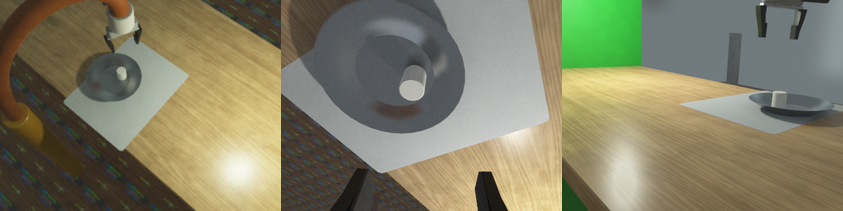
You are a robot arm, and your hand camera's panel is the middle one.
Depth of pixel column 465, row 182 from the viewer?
41.4 centimetres

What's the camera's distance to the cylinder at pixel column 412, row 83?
21.3 centimetres

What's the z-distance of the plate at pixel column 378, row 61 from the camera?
24.4 centimetres

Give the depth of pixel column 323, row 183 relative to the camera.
220.2 centimetres

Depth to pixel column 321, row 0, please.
21.0 centimetres

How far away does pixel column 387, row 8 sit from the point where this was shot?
18.9 centimetres

